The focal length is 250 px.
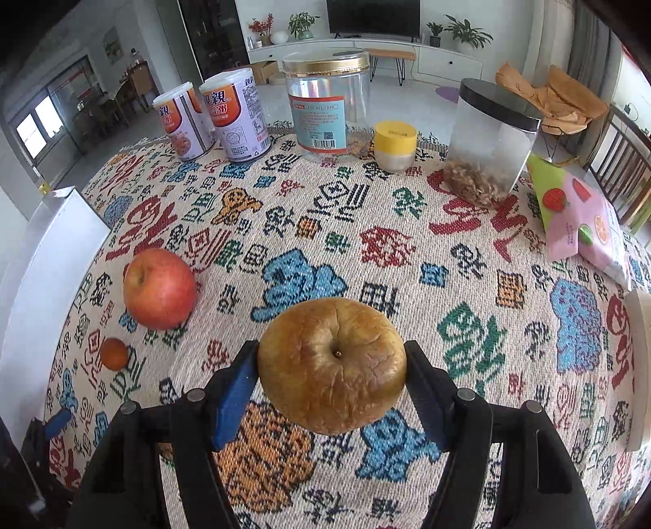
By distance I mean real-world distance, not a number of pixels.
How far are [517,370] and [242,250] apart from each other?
0.258 metres

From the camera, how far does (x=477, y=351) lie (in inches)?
6.26

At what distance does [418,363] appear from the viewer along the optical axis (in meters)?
0.091

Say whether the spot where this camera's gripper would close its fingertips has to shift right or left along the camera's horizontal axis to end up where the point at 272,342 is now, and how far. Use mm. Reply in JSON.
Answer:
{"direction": "left", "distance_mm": 24}

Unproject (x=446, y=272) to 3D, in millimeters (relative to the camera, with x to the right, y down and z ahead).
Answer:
(98, -7, 192)

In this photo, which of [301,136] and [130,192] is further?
[130,192]

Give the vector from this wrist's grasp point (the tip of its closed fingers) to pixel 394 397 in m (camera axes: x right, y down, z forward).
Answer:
(0.025, 0.010, -0.040)

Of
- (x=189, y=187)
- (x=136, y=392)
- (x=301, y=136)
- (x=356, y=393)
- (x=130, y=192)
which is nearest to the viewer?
(x=356, y=393)

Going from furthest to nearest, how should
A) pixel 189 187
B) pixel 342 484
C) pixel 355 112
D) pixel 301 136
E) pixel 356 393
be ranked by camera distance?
pixel 189 187 > pixel 301 136 > pixel 355 112 > pixel 342 484 > pixel 356 393

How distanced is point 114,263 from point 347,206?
0.992 feet

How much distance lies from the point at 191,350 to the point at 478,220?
0.955ft

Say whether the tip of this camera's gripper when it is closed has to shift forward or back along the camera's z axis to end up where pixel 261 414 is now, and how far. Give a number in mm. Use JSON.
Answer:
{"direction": "forward", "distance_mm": 23}

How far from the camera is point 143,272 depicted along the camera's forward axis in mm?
154

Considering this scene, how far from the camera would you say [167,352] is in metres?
0.179

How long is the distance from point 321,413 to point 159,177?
1.359 ft

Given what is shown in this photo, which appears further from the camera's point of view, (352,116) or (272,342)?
(352,116)

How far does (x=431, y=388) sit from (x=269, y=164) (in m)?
0.293

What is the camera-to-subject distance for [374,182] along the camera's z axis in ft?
0.819

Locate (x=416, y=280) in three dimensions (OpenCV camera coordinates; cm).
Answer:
(7.0, 0.0, 19.2)

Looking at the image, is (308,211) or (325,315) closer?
(325,315)

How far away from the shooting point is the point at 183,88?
0.750 ft

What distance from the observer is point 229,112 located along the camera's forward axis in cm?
22.3

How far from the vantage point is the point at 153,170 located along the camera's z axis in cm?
33.3

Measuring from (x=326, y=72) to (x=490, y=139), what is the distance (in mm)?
166

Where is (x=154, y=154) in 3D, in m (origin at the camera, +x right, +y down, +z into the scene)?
(-0.355, -0.255, 0.370)

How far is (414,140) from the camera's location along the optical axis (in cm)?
22.1

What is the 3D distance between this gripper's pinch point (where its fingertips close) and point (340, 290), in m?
0.071
